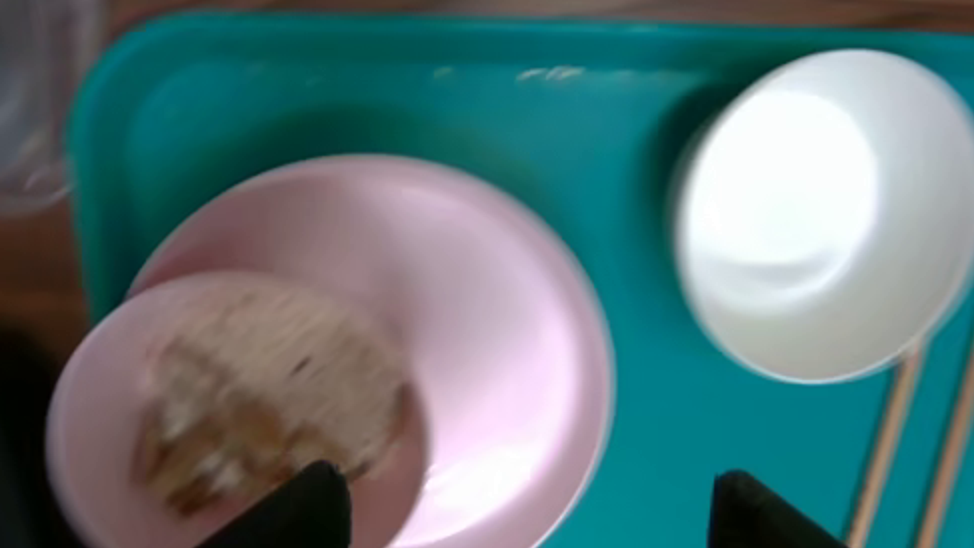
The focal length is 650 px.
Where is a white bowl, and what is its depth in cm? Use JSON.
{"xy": [835, 215], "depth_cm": 27.9}
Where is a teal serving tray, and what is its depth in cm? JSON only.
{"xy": [559, 107], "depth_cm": 25.4}
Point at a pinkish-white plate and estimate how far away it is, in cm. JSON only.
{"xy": [385, 231], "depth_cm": 24.8}
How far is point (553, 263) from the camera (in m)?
0.252
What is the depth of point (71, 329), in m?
0.248
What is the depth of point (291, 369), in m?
0.237
